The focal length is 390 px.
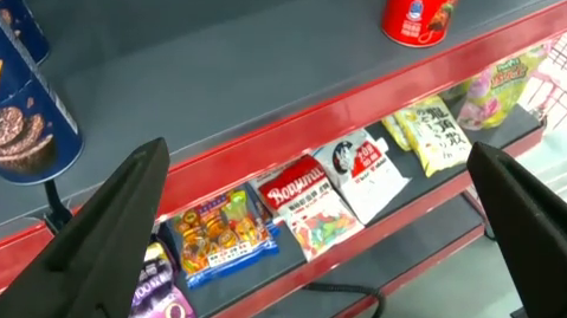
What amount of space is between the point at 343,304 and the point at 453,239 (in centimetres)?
39.5

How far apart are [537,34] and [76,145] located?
1.598ft

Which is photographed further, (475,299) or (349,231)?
(475,299)

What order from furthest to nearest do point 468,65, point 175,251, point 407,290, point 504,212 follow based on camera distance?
point 407,290 > point 175,251 > point 468,65 > point 504,212

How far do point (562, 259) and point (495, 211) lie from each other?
31mm

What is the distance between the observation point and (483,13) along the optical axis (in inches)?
16.44

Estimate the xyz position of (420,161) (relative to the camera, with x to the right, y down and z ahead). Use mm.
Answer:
(288, 6, 809)

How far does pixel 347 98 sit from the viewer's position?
353 millimetres

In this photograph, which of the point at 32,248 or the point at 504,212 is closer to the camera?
the point at 504,212

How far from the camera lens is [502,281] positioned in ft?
3.963

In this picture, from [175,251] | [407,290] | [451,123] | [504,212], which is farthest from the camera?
[407,290]

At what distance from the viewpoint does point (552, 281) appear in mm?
85

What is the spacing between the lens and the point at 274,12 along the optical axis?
0.425 m

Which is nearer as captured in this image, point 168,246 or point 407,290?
point 168,246

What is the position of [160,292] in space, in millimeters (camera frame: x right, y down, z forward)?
(-203, 221, 640)

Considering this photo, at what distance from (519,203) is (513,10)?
1.357ft

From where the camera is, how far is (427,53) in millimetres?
382

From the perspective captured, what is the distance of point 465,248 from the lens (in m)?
1.250

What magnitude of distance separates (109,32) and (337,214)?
0.483 meters

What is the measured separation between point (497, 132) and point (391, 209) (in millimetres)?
335

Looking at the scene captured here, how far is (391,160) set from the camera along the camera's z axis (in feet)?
2.662

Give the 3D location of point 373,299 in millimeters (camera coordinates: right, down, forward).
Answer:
(249, 390, 1058)

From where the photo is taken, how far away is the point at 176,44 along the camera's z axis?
395 mm
